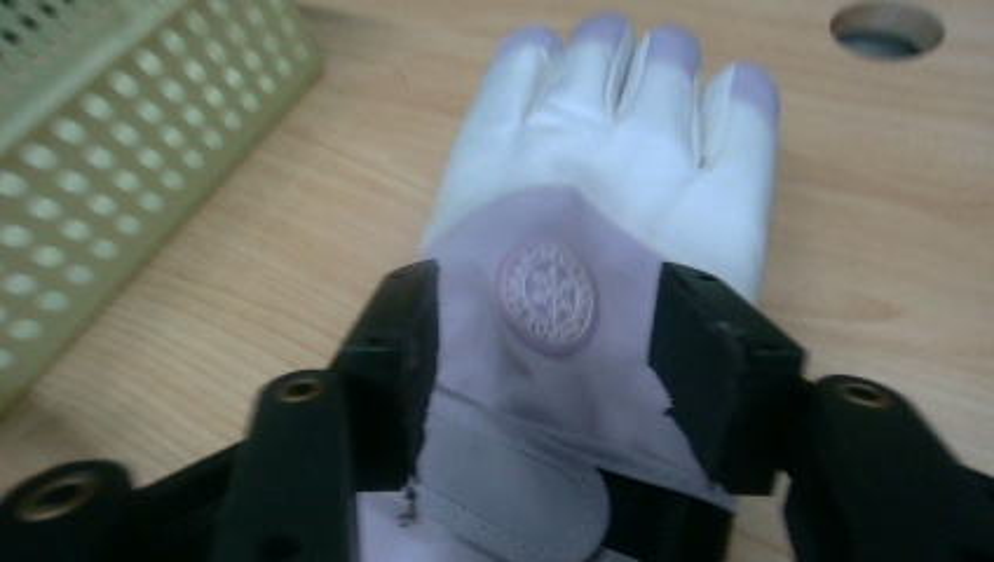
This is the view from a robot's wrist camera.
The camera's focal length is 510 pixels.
Is more or less of the pale green perforated basket at (151, 85) found on the photo's right half than on its left half?
A: less B: more

A: less

Which side edge, right or left, could the pale green perforated basket at (151, 85) reach with the shorter sideways trip?
A: right B: left

B: left

